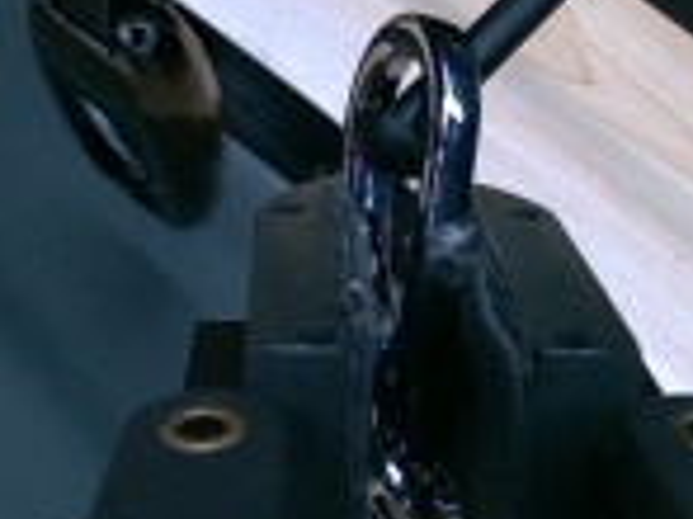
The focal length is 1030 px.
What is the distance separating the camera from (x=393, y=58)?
110 mm

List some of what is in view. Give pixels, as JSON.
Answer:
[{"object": "shiny metal clasp", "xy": [412, 143]}]

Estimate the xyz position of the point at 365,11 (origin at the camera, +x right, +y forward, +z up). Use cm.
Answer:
(0.6, 31.6, 7.7)

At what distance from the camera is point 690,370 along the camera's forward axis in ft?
0.968

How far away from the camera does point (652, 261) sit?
30.3 cm

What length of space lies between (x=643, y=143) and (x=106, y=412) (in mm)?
177

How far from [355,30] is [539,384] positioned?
25.4cm

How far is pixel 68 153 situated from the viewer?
29.0cm

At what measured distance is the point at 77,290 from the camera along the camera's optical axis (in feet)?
0.916

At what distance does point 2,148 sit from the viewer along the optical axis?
0.946 feet

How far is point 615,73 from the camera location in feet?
1.051

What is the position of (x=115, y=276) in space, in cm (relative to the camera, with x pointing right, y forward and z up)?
(-6.4, 28.1, -0.4)

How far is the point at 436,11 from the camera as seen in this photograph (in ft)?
1.047
